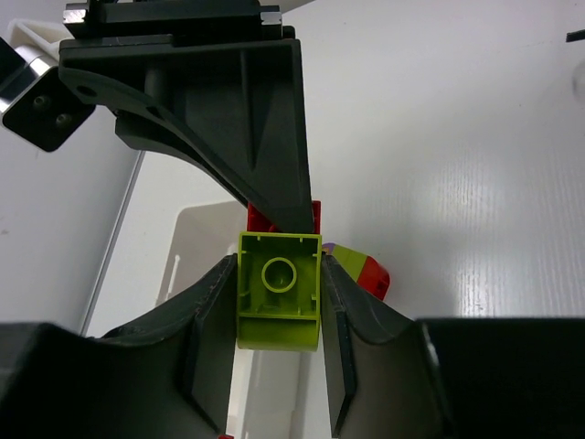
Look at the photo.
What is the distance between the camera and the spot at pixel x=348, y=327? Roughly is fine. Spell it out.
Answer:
seventy-six millimetres
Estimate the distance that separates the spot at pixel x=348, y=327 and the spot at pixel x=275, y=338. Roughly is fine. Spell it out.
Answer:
sixty-five millimetres
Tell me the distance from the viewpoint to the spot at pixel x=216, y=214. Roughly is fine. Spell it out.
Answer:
four hundred fifteen millimetres
